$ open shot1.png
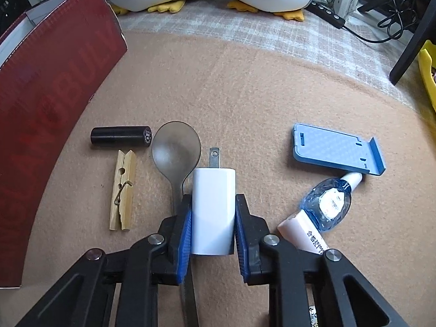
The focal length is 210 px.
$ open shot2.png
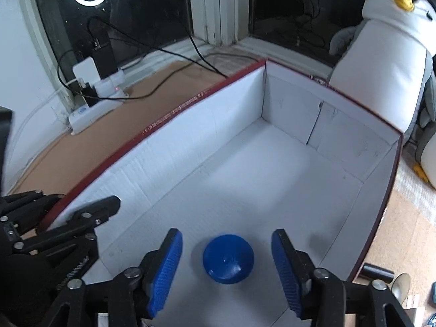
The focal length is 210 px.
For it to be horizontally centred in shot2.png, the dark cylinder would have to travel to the left.
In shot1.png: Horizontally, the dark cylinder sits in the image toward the left.
